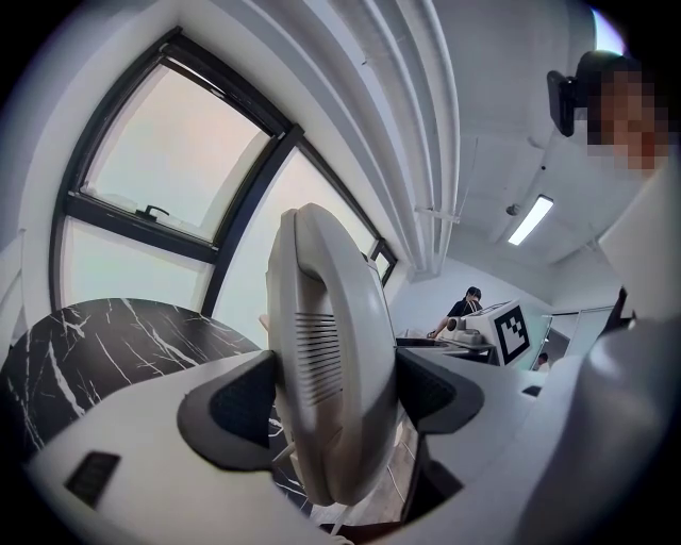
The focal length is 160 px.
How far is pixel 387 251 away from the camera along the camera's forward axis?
2360mm

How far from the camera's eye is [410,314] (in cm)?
319.6

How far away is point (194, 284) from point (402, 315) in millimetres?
3454

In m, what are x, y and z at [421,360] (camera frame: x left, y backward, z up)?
(-0.050, -0.082, -0.052)

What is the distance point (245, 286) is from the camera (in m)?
1.023

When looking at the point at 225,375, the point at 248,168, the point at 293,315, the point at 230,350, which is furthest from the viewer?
the point at 248,168

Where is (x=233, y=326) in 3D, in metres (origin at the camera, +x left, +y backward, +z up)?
(0.772, -1.046, -0.402)

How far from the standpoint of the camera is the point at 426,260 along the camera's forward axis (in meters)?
2.692

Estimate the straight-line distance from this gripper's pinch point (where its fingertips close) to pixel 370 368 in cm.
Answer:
2.9

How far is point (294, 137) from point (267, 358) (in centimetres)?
110.6

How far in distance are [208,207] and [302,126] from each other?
71.1 cm

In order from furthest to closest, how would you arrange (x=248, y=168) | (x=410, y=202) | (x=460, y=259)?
1. (x=460, y=259)
2. (x=410, y=202)
3. (x=248, y=168)

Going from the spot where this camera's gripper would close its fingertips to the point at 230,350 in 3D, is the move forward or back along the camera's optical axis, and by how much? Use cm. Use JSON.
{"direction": "forward", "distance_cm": 35.1}

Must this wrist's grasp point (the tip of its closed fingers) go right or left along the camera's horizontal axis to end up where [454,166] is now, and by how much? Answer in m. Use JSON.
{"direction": "right", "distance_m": 0.698}

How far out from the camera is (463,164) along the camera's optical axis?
158.3 centimetres

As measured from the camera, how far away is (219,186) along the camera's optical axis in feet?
2.270

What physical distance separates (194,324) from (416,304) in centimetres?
356.1

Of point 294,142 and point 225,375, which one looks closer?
point 225,375

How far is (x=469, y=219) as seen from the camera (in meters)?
2.728

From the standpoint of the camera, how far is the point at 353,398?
77 millimetres

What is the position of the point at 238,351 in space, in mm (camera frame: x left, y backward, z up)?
(346, -481, -280)

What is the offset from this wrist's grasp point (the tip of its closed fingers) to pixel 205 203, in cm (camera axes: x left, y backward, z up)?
(70.6, -56.6, 41.9)

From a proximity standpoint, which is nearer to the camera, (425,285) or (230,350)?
(230,350)

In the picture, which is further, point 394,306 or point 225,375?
point 394,306

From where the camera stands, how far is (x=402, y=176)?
1.117m

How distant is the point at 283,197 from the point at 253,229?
0.961ft

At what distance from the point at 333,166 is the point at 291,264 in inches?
48.52
